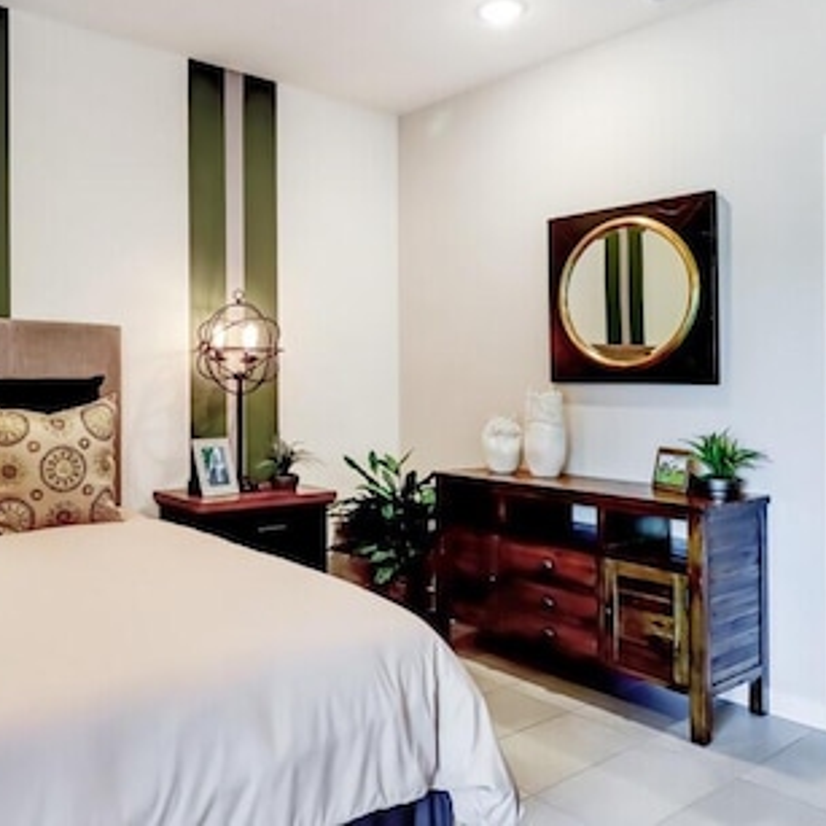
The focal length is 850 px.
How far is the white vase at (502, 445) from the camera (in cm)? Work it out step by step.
Endpoints: (502, 415), (503, 474)
Real size ≈ 26.2 cm
Size in pixels = √((503 − 502)² + (474 − 415)²) = 59 px
Distance = focal length × real size ÷ size in pixels = 850 × 26.2 ÷ 59 = 377.5 cm
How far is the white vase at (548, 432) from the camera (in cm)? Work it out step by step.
Endpoints: (549, 386), (549, 478)
Real size ≈ 39.0 cm
Size in pixels = 478 − 386 = 92 px
Distance = focal length × real size ÷ size in pixels = 850 × 39.0 ÷ 92 = 360.3 cm
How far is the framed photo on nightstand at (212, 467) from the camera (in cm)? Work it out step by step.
Endpoints: (209, 438), (219, 496)
Real size ≈ 25.7 cm
Size in pixels = √((219 − 209)² + (496 − 438)²) = 59 px
Distance = focal length × real size ÷ size in pixels = 850 × 25.7 ÷ 59 = 370.3 cm
